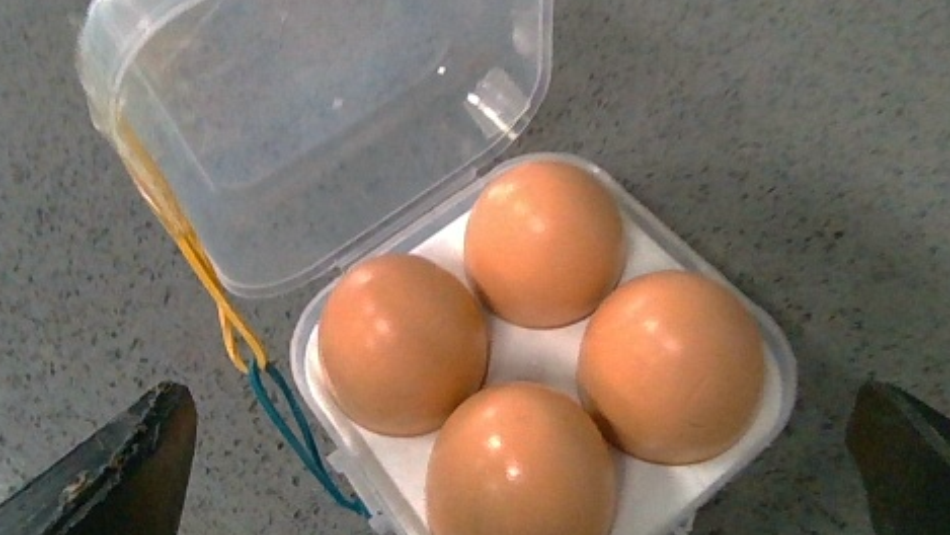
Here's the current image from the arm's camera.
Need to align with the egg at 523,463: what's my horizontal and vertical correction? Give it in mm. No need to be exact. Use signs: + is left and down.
(-9, 53)
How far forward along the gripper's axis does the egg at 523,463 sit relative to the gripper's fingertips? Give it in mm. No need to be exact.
41
